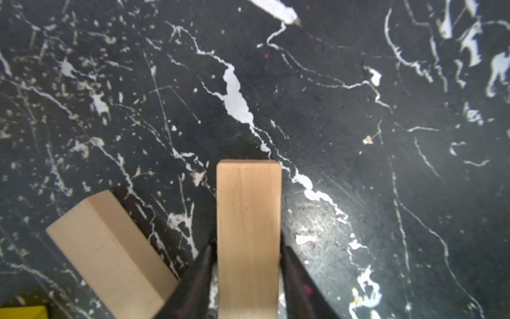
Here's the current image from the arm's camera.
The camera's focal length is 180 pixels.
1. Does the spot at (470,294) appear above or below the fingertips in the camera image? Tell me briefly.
In the camera image, the spot at (470,294) is below the fingertips.
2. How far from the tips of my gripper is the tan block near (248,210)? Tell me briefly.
The tan block near (248,210) is located 3.2 cm from the end effector's fingertips.
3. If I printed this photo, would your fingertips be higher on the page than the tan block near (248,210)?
No.
